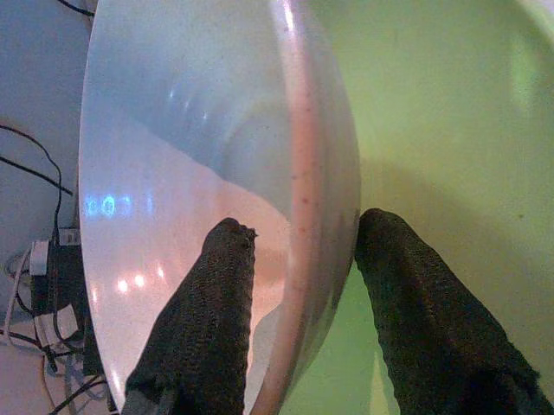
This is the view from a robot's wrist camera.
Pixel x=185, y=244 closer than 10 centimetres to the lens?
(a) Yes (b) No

(b) No

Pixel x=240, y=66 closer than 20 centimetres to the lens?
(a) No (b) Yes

(b) Yes

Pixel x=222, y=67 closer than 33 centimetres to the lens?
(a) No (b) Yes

(b) Yes

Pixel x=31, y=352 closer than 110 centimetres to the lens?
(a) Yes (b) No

(a) Yes

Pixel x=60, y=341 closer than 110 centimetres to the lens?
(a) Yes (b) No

(a) Yes

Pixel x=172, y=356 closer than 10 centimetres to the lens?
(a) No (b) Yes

(b) Yes

